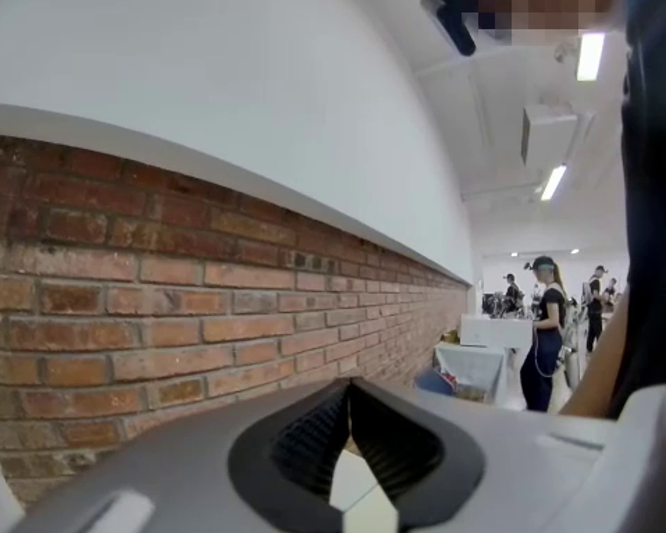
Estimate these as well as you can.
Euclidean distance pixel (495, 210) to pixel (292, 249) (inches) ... 191
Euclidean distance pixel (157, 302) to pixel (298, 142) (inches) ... 16
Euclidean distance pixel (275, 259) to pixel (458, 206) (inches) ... 103
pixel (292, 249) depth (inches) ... 22
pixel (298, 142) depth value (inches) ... 16
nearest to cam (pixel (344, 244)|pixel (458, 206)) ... pixel (344, 244)
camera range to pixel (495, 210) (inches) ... 145
